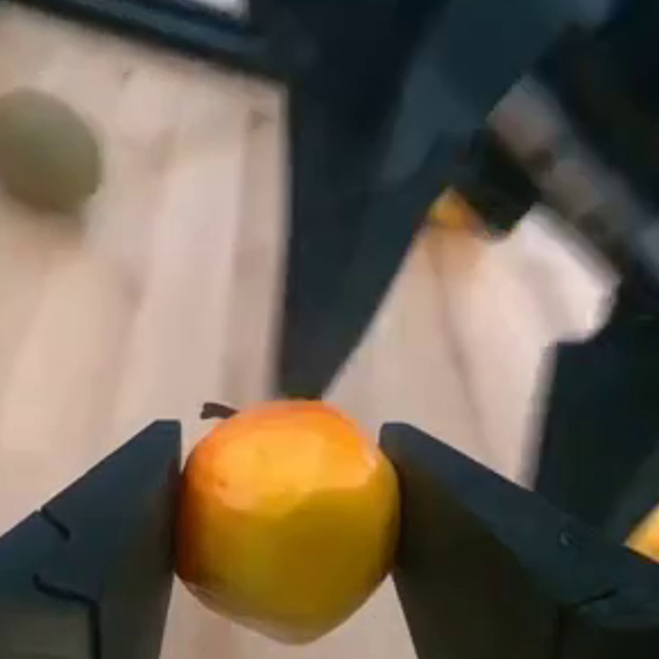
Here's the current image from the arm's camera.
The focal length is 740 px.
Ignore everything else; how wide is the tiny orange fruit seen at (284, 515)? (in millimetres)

27

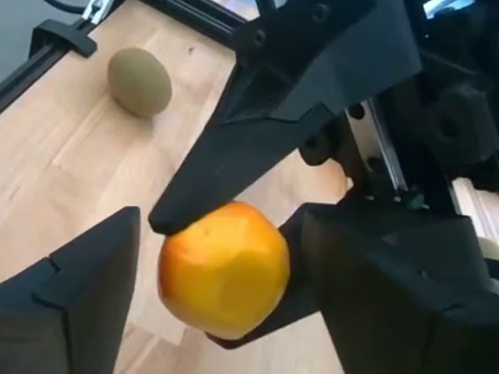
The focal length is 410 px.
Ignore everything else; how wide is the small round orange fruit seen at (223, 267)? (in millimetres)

29

